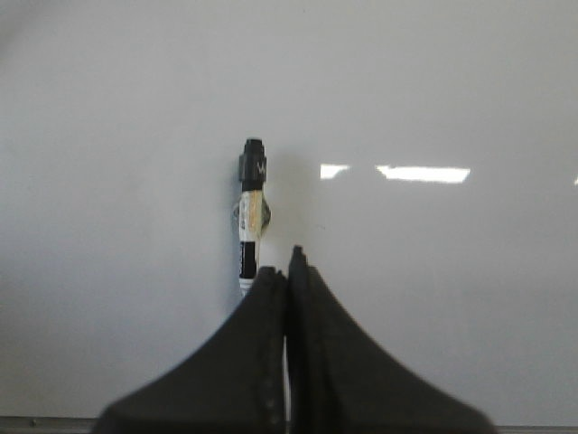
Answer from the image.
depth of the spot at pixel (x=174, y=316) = 36 centimetres
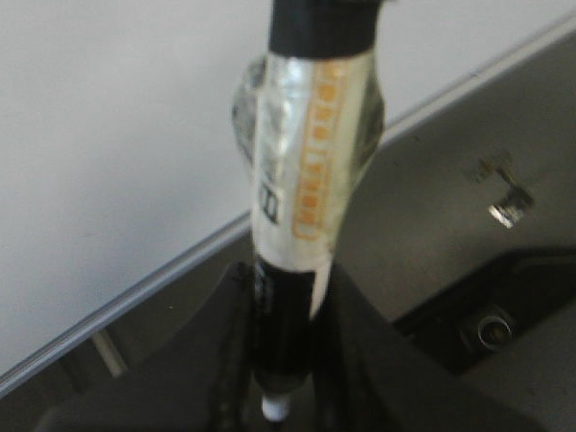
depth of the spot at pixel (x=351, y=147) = 7 centimetres
